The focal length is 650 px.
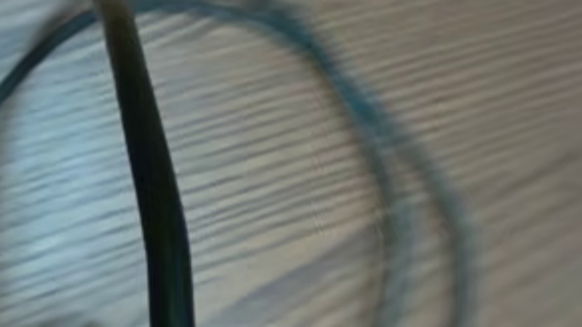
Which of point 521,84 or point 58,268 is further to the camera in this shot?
point 521,84

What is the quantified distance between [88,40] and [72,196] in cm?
5.0

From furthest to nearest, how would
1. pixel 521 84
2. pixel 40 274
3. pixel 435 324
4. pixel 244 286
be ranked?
pixel 521 84 > pixel 435 324 > pixel 244 286 > pixel 40 274

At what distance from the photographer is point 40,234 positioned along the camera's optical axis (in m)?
0.190

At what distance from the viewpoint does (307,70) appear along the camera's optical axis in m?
0.240

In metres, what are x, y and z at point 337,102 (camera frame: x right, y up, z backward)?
(0.016, 0.022, -0.245)

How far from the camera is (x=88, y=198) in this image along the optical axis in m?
0.198

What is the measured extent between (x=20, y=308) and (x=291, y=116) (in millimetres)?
113

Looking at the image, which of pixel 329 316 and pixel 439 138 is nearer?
pixel 329 316

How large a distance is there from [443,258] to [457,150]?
0.043 m

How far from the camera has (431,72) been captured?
0.871 feet

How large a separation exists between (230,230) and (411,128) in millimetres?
84

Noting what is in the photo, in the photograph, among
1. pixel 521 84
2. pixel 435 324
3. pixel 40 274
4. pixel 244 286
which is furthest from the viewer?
pixel 521 84

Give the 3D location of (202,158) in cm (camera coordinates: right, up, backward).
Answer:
(-3.0, 0.2, -21.7)

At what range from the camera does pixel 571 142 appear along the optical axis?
0.296 metres

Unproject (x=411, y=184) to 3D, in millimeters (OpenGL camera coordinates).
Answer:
(44, -8, -256)

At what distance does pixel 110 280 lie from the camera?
19.9 cm

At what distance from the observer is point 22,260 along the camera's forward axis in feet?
0.612

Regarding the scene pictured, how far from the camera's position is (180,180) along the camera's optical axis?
21.3 cm

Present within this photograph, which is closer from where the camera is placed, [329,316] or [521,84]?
[329,316]

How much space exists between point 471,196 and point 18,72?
0.579 feet

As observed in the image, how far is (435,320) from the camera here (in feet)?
0.837
